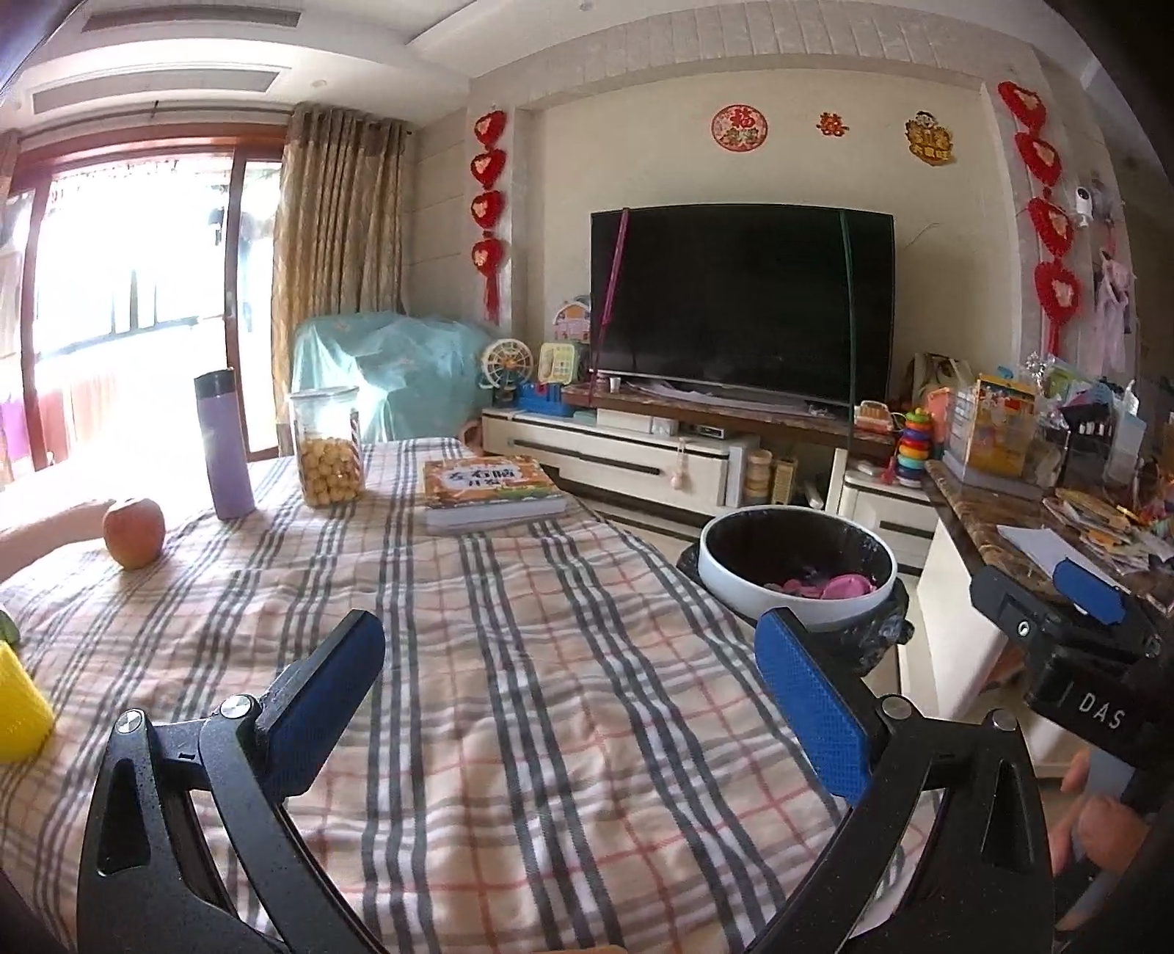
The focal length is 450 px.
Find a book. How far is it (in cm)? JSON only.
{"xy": [475, 492], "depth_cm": 52.8}
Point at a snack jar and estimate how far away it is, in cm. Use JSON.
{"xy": [323, 415], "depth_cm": 51.7}
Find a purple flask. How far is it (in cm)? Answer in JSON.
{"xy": [218, 409], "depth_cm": 44.9}
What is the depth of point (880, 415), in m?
1.204
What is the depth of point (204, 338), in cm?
274.1
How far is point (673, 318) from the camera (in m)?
1.630
